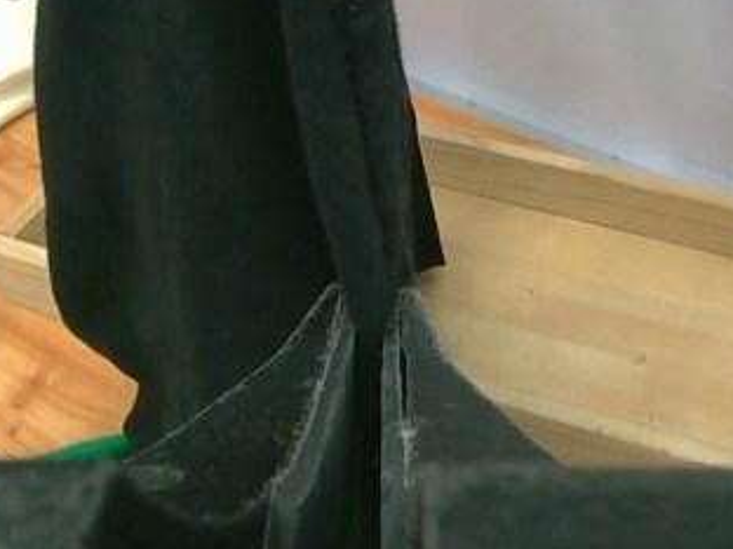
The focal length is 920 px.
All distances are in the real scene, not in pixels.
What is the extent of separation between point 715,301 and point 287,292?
52.3 centimetres

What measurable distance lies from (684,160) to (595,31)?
0.131 m

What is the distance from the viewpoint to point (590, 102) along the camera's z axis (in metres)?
0.762

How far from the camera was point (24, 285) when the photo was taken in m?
0.631

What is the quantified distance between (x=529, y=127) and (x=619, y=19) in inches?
5.42

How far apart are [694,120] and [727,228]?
0.359 feet

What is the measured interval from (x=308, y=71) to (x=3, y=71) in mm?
762

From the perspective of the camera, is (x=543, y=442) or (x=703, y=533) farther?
(x=543, y=442)

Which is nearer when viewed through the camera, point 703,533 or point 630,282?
point 703,533

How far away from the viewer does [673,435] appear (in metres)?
0.562

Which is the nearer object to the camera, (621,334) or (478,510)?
(478,510)

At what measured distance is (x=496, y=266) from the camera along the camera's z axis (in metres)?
0.663

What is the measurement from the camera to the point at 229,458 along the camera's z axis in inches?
3.22

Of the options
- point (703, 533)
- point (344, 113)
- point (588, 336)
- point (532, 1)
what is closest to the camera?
point (703, 533)

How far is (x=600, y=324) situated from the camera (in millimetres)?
624

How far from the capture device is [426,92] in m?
0.849

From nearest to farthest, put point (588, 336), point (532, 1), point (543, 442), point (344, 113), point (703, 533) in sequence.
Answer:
point (703, 533) → point (344, 113) → point (543, 442) → point (588, 336) → point (532, 1)

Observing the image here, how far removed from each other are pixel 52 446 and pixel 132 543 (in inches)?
22.30

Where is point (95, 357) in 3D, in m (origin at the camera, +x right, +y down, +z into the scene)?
(-0.178, 0.054, 0.618)

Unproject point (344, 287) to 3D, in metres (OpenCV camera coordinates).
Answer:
(-0.003, 0.002, 0.137)

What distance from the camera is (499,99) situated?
817 mm

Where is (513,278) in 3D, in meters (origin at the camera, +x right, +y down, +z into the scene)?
(0.106, 0.002, 0.656)

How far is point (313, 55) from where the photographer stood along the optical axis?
13.2cm
